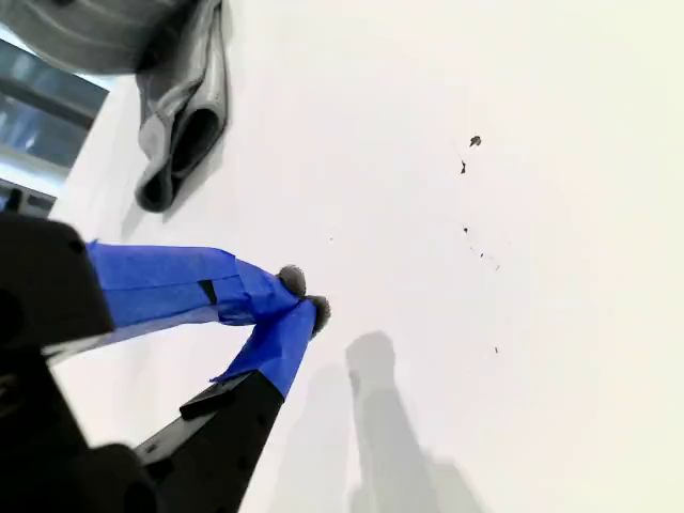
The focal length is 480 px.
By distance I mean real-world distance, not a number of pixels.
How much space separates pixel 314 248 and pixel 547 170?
0.319ft

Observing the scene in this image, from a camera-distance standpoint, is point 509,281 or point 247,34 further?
point 247,34

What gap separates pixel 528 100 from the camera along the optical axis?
13.6 centimetres

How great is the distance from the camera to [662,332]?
96 millimetres

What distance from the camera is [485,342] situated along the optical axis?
12.5 cm

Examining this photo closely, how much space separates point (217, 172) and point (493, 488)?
0.777ft

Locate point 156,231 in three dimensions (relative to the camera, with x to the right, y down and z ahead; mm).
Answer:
(-134, -17, 344)

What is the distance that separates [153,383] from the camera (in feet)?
0.882

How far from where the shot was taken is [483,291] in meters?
0.130

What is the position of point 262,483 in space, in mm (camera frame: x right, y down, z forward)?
(-30, 83, 177)

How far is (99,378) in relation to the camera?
338 millimetres

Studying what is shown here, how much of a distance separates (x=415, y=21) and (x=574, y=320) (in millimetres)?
133

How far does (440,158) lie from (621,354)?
80 mm

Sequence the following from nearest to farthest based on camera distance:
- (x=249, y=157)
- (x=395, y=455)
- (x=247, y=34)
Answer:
(x=395, y=455)
(x=249, y=157)
(x=247, y=34)

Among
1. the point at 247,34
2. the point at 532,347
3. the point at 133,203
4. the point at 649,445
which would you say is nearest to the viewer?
the point at 649,445

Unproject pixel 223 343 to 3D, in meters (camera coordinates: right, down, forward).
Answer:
(-0.057, 0.041, 0.225)

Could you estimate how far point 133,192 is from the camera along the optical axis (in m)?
0.421

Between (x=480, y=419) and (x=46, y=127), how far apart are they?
248.6cm

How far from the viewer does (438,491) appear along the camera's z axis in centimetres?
12.3

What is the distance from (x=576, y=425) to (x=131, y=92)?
574 mm

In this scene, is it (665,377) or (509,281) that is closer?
(665,377)

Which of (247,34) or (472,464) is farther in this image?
(247,34)

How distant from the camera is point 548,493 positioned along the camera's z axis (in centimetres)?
10.3
